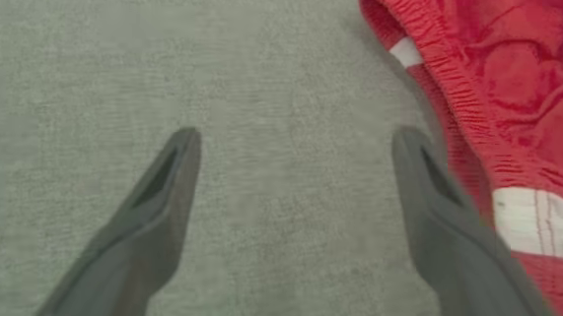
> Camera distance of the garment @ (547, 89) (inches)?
Depth: 8.1 inches.
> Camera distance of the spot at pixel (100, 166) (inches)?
Depth: 7.0 inches.
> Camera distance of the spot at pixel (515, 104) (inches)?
Depth: 8.0 inches.
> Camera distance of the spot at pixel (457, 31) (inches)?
Depth: 8.9 inches.
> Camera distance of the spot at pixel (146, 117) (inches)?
Depth: 7.8 inches.
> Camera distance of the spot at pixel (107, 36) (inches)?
Depth: 8.8 inches.
